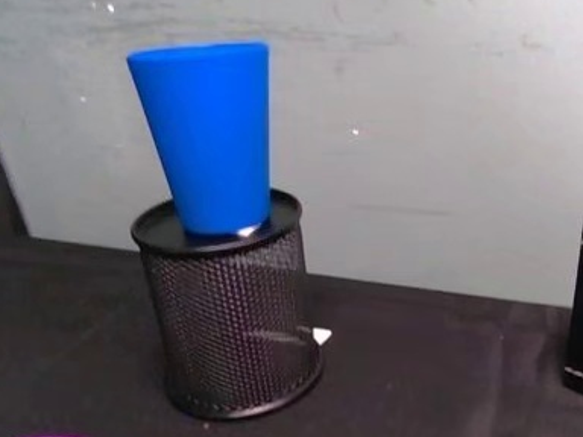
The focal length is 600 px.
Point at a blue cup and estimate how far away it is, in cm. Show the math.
Position in the image: (204, 94)
Edge pixels: (155, 143), (267, 136)
Apparent size = sqrt((267 - 155)^2 + (143 - 136)^2) = 112 px
Real size ≈ 5.0 cm
Depth = focal length * real size / apparent size = 600 * 5.0 / 112 = 26.8 cm
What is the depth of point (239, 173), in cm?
27.1
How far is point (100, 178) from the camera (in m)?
0.881
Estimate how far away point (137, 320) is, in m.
0.406
